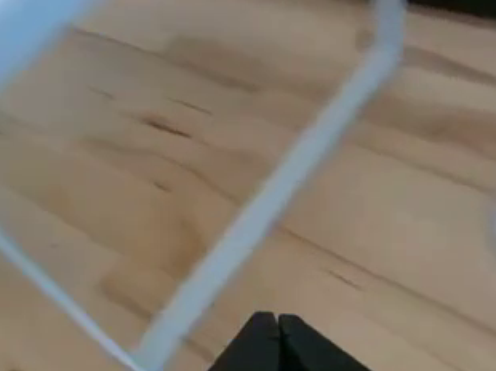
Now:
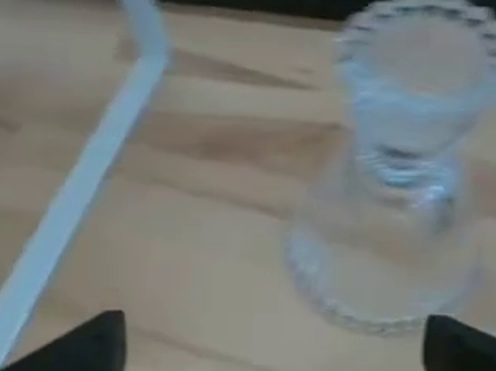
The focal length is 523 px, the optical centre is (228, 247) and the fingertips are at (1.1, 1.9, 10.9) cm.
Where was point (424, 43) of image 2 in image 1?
out of view
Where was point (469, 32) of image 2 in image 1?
out of view
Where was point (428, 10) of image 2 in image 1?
out of view
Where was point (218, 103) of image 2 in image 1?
[440, 93]
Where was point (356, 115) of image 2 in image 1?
out of view
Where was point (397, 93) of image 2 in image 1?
out of view
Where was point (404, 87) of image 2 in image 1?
out of view
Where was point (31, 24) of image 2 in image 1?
[283, 11]
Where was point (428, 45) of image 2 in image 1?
out of view
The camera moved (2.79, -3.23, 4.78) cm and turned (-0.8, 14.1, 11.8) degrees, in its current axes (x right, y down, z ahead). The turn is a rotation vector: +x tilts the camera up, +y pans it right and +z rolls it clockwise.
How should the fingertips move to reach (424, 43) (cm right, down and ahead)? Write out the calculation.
Same point in image 1: out of view, so can't triangulate
Depth: about 12.3 cm
Right of the camera = (x - centre x) * depth / focal length = (424 - 228) * 12.3 / 523 = 4.6 cm
Down from the camera = (y - centre y) * depth / focal length = (43 - 247) * 12.3 / 523 = -4.8 cm
Offset = (right, down, depth) - fingertips = (4.6, -4.8, 12.3) - (1.1, 1.9, 10.9) = (3.5, -6.7, 1.4) cm
Between the fingers? no
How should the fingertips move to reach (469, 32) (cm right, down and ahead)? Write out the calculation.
Same point in image 1: out of view, so can't triangulate
Depth: about 12.1 cm
Right of the camera = (x - centre x) * depth / focal length = (469 - 228) * 12.1 / 523 = 5.6 cm
Down from the camera = (y - centre y) * depth / focal length = (32 - 247) * 12.1 / 523 = -5.0 cm
Offset = (right, down, depth) - fingertips = (5.6, -5.0, 12.1) - (1.1, 1.9, 10.9) = (4.5, -6.9, 1.2) cm
Between the fingers? no
